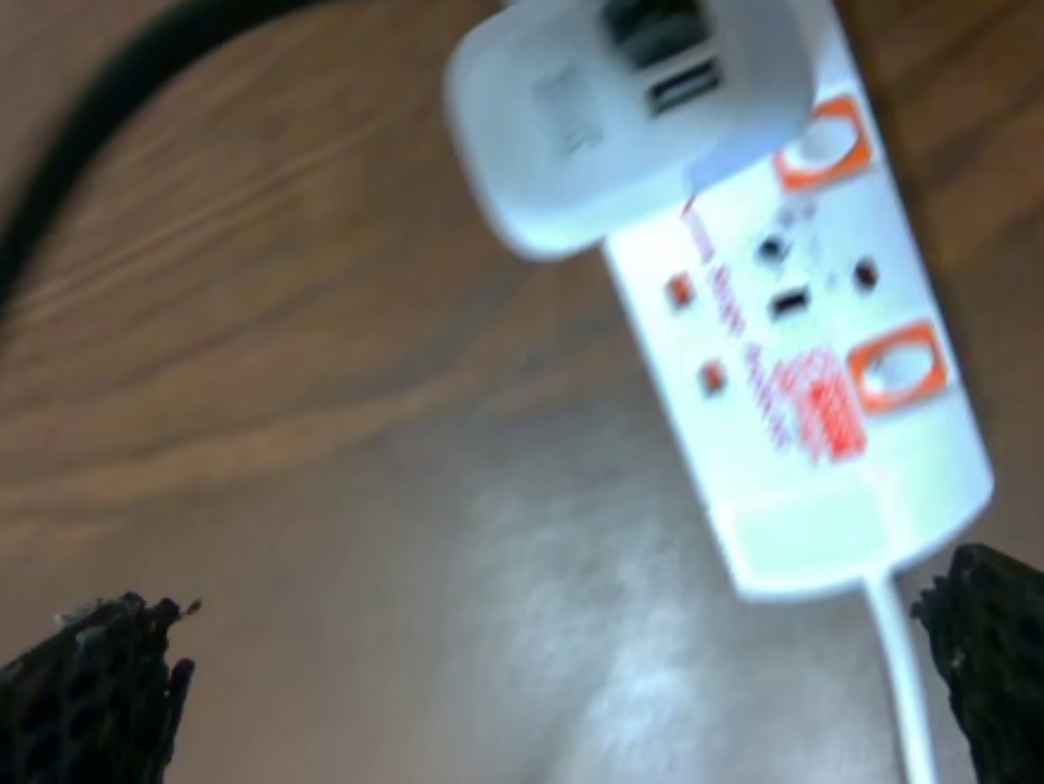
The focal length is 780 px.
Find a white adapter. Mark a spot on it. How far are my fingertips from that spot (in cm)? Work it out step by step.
Where the fingertips would meet: pixel (518, 638), depth ≈ 9.5 cm
White adapter: pixel (592, 139), depth ≈ 14.9 cm
Ahead = object depth - fingertip depth = 14.9 - 9.5 = 5.4 cm
Right of the fingertips ≈ 1.4 cm
Down from the fingertips ≈ -7.6 cm
Total distance = √(ahead² + right² + down²) = √(5.4² + 1.4² + (-7.6)²) = 9.4 cm
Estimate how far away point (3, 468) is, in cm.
28.4
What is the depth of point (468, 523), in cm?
23.9
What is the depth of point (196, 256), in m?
0.245
